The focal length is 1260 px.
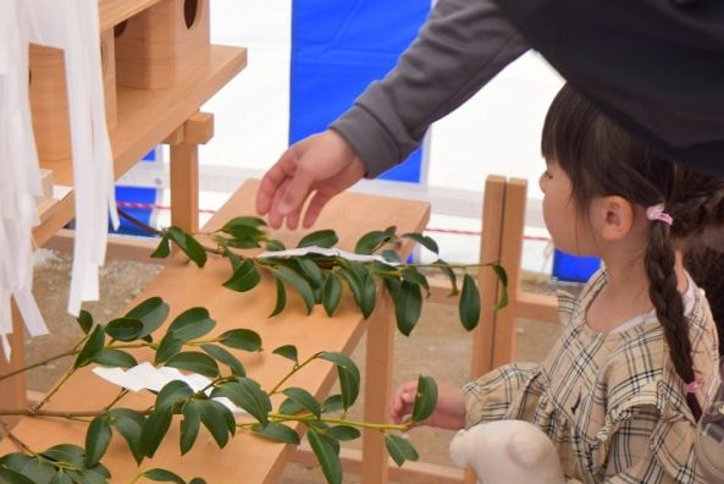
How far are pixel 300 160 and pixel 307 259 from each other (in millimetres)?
112

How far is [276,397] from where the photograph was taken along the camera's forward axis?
1112 millimetres

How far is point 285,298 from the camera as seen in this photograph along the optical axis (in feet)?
4.18

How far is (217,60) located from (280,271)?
1.06ft

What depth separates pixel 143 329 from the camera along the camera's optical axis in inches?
42.7

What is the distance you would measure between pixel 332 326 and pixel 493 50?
0.36m

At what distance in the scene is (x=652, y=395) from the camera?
1265 mm

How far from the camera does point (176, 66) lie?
1381 mm

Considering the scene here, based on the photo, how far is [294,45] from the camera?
2.63m

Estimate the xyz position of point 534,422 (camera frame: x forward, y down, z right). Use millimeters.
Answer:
(1465, 204, 194)

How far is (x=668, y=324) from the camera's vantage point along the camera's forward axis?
1.23m

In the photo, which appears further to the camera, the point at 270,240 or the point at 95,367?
the point at 270,240

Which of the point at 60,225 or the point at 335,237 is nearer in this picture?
the point at 60,225

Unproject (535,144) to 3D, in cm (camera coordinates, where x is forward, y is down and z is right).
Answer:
(269, -21, 36)

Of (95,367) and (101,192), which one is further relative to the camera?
(95,367)

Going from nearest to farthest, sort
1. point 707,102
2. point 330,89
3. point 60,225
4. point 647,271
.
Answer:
point 707,102
point 60,225
point 647,271
point 330,89

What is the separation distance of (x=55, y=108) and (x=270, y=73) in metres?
1.60

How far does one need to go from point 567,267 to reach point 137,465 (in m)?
2.08

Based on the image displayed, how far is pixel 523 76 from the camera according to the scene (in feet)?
8.55

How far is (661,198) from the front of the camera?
129 centimetres

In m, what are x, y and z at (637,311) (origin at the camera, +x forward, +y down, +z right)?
(1.34, 0.07, 0.28)

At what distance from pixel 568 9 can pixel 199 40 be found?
0.89 metres

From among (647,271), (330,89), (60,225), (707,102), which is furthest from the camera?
(330,89)
